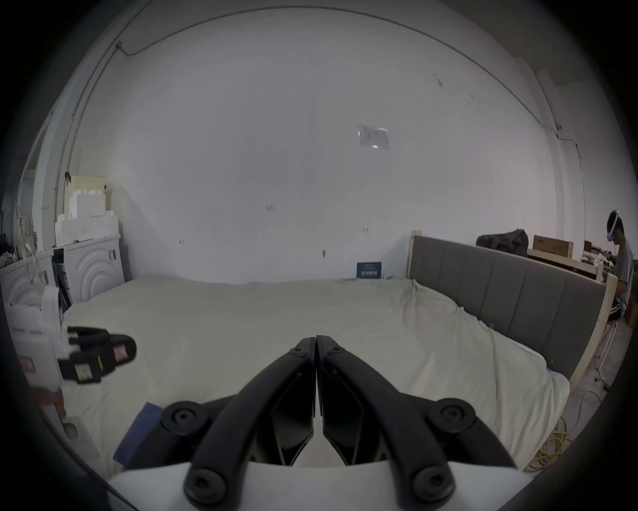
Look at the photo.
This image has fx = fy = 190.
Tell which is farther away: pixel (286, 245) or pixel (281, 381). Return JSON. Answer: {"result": "pixel (286, 245)"}
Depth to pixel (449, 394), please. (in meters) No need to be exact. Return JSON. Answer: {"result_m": 0.30}
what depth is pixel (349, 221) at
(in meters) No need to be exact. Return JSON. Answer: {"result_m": 1.17}
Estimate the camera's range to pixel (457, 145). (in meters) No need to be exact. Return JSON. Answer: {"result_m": 1.13}
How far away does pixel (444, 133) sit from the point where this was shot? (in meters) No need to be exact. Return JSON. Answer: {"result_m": 1.10}
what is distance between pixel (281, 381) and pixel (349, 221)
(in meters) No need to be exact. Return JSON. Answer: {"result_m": 1.16}
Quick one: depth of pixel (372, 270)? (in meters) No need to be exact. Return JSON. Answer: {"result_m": 1.25}
